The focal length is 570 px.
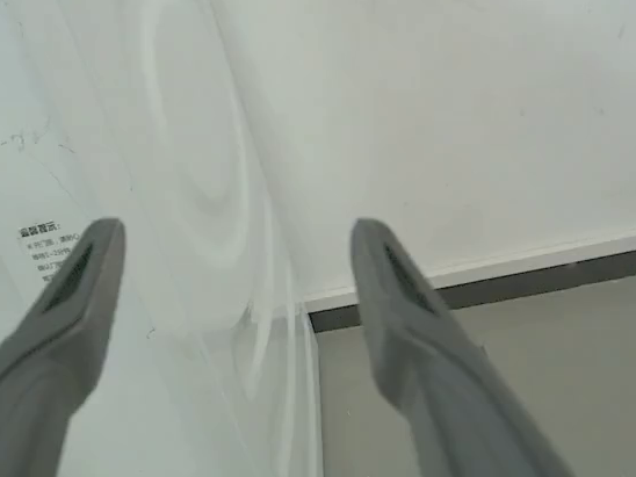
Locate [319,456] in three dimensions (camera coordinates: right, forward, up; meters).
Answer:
(0.000, 0.711, -0.263)

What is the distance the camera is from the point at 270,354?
573 millimetres

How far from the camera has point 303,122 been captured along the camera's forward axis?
77.7cm

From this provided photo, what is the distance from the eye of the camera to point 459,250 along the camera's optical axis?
2.875 ft

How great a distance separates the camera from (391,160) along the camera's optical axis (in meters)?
0.81

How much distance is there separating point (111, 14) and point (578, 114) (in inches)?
25.47

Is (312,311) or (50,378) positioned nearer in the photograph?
(50,378)

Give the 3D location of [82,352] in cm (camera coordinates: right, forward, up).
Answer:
(-3.4, 8.0, -1.7)

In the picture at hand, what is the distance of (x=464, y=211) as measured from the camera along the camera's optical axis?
84.7 cm

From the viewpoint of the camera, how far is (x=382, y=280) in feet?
0.33

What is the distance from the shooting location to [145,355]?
30.2cm

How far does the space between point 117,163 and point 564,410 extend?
2.085ft

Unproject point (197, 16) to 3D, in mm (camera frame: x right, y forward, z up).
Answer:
(-127, 582, 236)

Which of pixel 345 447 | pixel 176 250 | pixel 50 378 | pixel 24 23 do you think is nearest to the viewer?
pixel 50 378

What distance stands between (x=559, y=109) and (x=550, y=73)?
5.1cm

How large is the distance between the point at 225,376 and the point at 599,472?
0.46m

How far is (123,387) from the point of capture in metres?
0.31

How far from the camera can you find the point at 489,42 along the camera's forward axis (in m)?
0.74

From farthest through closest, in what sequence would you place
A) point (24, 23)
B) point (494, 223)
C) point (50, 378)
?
point (494, 223), point (24, 23), point (50, 378)

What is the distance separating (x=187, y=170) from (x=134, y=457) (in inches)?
7.94

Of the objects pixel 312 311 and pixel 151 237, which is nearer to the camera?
pixel 151 237

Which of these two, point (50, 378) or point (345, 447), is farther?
point (345, 447)

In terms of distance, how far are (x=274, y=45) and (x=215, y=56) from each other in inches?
4.96
